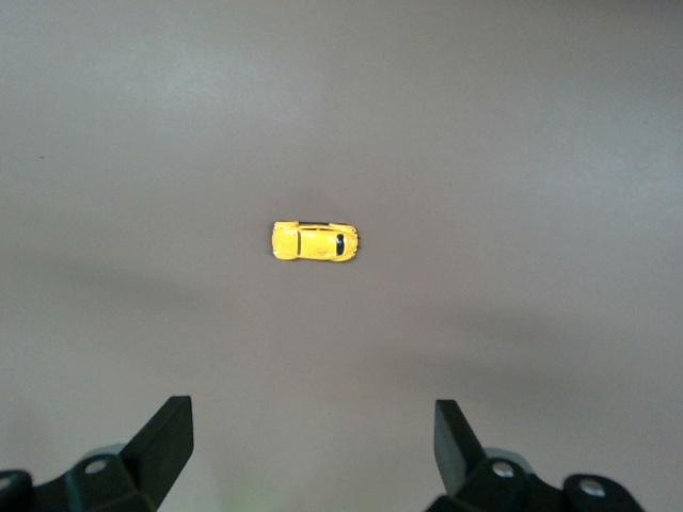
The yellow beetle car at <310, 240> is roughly 4.3 centimetres across.
